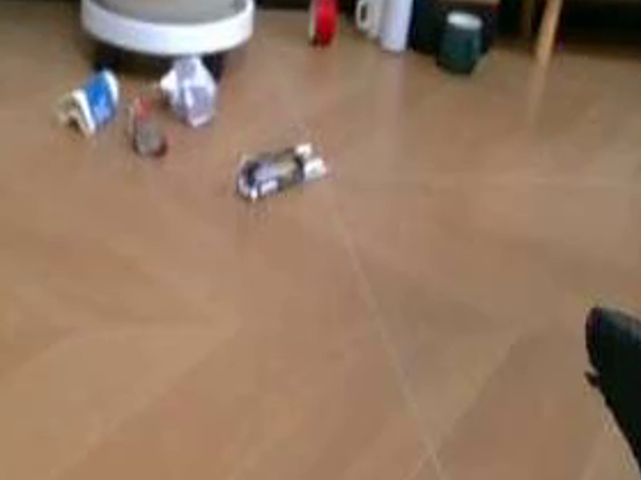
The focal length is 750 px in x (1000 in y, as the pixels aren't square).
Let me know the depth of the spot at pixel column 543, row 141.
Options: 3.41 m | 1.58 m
1.58 m
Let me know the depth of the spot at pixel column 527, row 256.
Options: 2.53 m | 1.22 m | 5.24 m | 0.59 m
1.22 m
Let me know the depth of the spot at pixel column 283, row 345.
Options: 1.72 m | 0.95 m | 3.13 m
0.95 m
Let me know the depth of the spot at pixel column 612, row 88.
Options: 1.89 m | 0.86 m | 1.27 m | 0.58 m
1.89 m
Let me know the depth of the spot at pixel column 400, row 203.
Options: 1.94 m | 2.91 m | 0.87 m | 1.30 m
1.30 m
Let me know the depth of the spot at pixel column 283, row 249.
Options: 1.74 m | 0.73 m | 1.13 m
1.13 m
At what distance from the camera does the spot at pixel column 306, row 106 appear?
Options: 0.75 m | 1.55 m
1.55 m
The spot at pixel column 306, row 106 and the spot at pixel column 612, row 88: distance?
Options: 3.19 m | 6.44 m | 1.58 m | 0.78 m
0.78 m
